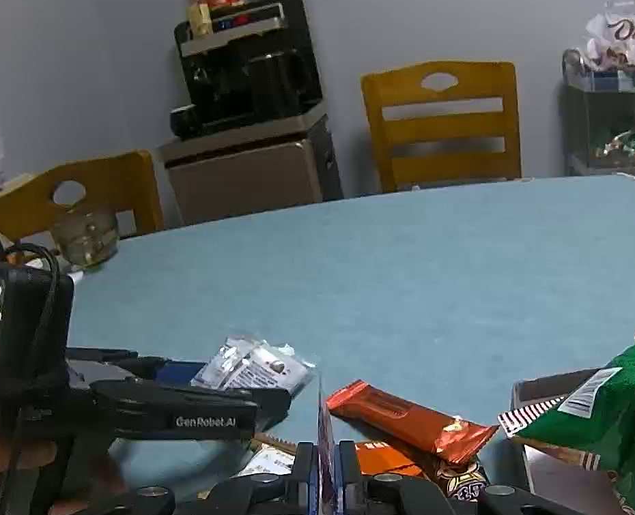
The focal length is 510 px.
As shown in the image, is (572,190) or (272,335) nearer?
(272,335)

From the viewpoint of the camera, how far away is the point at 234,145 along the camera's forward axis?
1300mm

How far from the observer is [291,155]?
1.257m

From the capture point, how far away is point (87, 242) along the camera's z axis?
28.62 inches

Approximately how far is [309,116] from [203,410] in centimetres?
113.9

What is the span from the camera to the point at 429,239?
557 millimetres

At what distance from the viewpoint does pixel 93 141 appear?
1561 millimetres

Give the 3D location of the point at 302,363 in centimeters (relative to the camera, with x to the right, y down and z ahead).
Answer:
(-1.1, 7.7, 36.3)

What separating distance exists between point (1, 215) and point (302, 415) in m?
0.899

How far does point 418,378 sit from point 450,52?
1.338m

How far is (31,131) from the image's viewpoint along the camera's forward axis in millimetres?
1256

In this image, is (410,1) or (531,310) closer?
(531,310)

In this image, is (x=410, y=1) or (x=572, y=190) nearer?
(x=572, y=190)

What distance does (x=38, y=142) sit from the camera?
4.227 ft

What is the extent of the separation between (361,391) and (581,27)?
147.9cm

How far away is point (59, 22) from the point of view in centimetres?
137.1

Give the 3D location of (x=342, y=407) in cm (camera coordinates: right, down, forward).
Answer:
(1.6, 9.7, 31.8)

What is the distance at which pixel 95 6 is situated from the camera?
1.541 m

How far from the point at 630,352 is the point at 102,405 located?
262mm

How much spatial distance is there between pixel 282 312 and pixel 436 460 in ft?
0.820

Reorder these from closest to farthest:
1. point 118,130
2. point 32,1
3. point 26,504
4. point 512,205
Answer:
point 26,504
point 512,205
point 32,1
point 118,130

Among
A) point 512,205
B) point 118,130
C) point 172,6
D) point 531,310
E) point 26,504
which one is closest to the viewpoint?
point 26,504

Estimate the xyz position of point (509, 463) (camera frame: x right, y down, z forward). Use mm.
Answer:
(107, 112, 250)
